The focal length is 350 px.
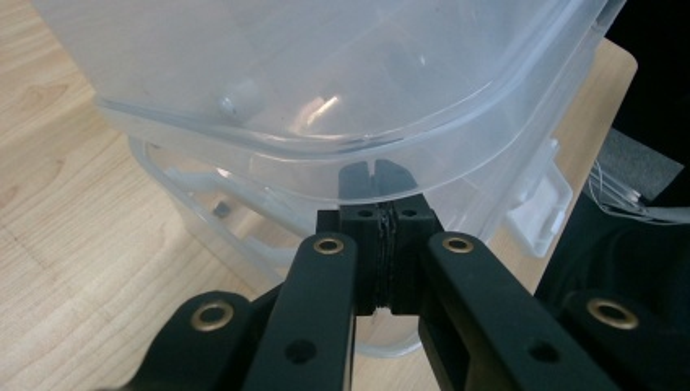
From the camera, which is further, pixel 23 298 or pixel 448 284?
pixel 23 298

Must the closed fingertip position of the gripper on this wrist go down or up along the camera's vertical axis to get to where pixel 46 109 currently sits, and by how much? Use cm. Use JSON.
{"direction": "up", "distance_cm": 7.2}

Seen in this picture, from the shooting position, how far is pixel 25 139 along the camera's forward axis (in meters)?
0.27

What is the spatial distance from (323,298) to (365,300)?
0.088ft

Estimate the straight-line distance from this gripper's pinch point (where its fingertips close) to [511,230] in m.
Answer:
0.16

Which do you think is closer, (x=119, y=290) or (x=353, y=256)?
(x=353, y=256)

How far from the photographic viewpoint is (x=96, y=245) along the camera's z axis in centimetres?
24.6

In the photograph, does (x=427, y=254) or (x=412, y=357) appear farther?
(x=412, y=357)

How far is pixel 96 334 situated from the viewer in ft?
0.73

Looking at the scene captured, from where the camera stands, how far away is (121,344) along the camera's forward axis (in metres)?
0.22

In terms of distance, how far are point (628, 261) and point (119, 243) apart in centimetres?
41.0

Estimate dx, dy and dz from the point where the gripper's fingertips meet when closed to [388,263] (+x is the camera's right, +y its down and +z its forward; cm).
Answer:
(0.1, 1.5, -2.2)

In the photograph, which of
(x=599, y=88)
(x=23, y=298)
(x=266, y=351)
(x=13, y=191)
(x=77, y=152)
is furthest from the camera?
(x=599, y=88)

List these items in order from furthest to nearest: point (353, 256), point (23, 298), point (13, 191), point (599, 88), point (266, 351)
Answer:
point (599, 88)
point (13, 191)
point (23, 298)
point (353, 256)
point (266, 351)

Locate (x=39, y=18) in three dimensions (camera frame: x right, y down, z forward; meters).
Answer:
(-0.284, -0.164, 0.327)

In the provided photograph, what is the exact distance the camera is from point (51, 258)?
0.24m

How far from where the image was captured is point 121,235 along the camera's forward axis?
25.2 cm

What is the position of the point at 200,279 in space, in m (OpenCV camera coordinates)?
(-0.101, 0.059, 0.248)

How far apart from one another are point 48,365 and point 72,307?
0.111 feet

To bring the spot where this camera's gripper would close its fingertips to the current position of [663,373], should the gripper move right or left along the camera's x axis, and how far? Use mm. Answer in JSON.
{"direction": "right", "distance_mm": 33}

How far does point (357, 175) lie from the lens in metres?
0.11

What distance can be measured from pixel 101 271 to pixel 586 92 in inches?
20.92

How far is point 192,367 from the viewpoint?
0.165 ft

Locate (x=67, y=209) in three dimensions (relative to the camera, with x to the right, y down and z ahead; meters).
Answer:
(-0.200, 0.010, 0.253)

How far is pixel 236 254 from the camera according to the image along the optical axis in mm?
260

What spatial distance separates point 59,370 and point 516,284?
0.26 meters

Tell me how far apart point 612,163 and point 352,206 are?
5.148 feet
